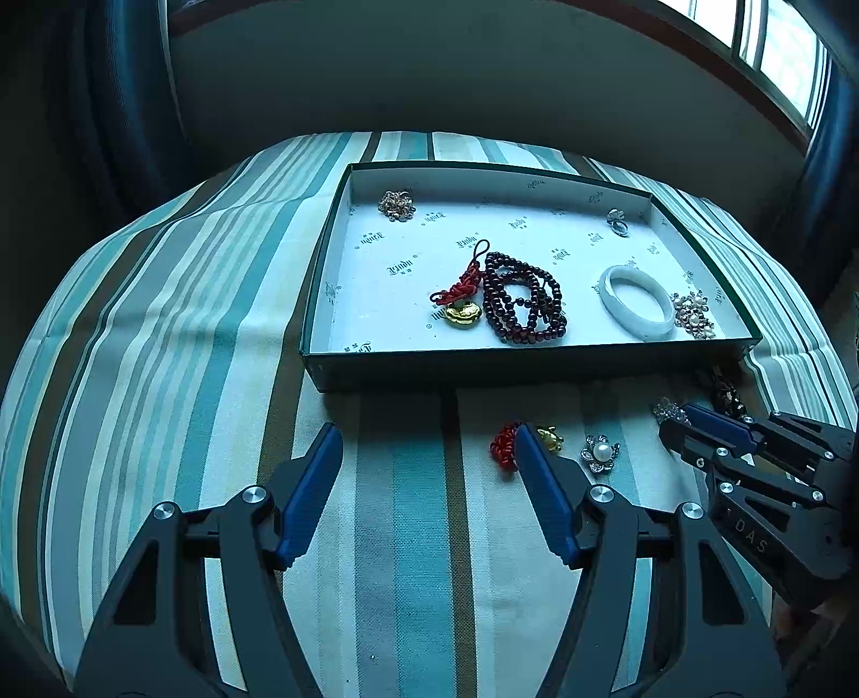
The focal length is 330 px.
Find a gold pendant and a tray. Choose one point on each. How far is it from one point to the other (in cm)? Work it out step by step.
Gold pendant: pixel (463, 316), depth ≈ 19.3 cm
Tray: pixel (374, 331), depth ≈ 19.0 cm
Offset in the image plane ≈ 5.3 cm
Depth offset = 19.3 − 19.0 = 0.3 cm
Distance = √(offset in the image plane² + depth offset²) = √(5.3² + 0.3²) = 5.3 cm
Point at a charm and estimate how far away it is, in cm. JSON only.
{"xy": [597, 454], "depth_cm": 14.5}
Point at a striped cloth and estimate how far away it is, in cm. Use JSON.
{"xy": [159, 381], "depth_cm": 16.1}
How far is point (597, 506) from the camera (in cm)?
6.9
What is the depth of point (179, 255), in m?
0.24
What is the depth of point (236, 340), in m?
0.18
